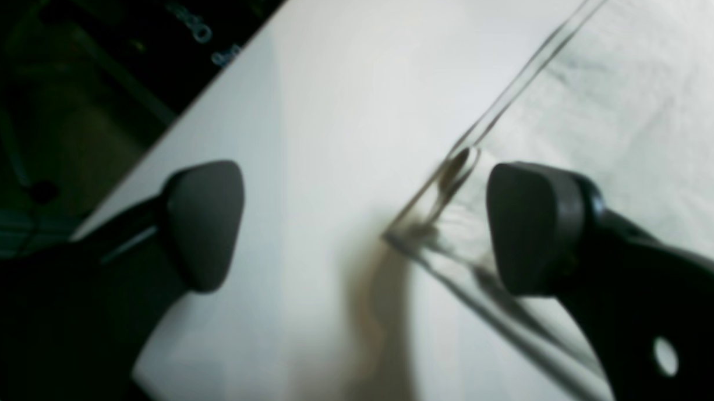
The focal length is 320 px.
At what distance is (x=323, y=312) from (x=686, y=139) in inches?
8.22

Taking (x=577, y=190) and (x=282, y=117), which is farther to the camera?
(x=282, y=117)

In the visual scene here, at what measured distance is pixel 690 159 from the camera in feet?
0.51

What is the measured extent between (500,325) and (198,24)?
0.79m

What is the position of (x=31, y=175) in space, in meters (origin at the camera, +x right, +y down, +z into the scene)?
(-1.004, -0.078, 0.997)

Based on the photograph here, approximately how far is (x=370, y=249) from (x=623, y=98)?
0.522ft

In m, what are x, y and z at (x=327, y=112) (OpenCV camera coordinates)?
(-0.017, -0.051, 0.182)

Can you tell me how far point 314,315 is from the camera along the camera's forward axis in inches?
6.39

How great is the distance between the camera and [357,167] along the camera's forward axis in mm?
174

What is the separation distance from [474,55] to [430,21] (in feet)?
0.11

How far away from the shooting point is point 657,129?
0.16 meters

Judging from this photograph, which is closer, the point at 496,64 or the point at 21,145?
the point at 496,64

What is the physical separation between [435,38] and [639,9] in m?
0.12

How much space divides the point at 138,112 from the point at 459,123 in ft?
3.72

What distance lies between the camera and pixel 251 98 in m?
0.19

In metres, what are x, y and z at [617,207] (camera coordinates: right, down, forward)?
(0.134, 0.004, 0.156)

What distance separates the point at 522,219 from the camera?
0.07 meters

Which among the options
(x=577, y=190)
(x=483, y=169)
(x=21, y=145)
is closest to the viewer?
(x=577, y=190)

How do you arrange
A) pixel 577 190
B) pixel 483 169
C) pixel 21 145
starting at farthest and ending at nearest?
1. pixel 21 145
2. pixel 483 169
3. pixel 577 190

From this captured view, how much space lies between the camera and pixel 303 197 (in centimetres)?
17.5

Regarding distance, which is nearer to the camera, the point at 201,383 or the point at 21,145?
the point at 201,383

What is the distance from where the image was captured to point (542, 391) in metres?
0.14

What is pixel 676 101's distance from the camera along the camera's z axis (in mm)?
159
